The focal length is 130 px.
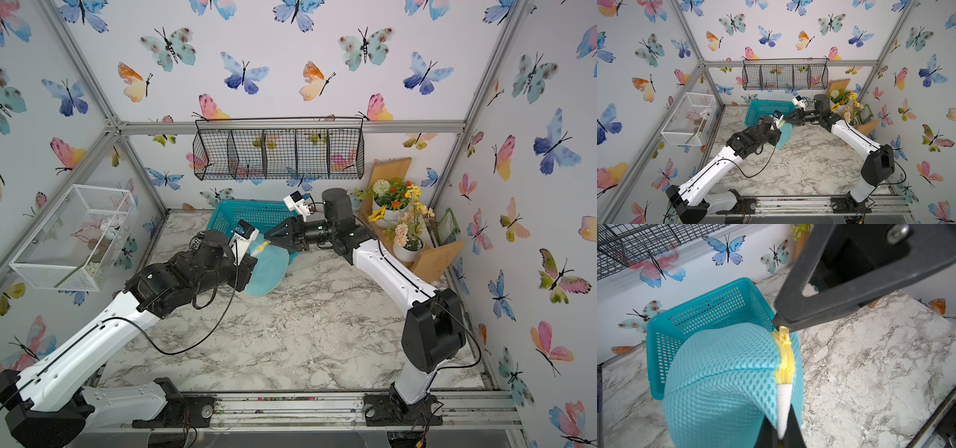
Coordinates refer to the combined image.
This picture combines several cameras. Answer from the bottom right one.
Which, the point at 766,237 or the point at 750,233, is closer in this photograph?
the point at 750,233

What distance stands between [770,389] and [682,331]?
1.710ft

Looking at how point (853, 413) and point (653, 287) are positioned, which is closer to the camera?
point (853, 413)

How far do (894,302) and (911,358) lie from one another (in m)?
0.21

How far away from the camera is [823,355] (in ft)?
1.38

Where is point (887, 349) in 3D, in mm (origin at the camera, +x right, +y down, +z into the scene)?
(360, 35, 415)

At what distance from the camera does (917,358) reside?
0.40 meters

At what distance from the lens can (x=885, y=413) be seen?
1.122ft

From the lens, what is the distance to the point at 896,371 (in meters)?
0.39

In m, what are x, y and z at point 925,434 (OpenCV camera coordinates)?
(0.374, 0.230, 0.317)

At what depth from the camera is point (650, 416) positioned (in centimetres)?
37.4

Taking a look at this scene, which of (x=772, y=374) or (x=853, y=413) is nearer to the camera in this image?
(x=772, y=374)

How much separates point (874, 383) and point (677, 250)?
0.70 m

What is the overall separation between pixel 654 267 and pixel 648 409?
0.40m

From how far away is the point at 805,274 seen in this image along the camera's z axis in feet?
0.23

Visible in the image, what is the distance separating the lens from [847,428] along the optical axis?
0.33 m

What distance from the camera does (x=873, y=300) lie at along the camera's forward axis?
2.49 inches
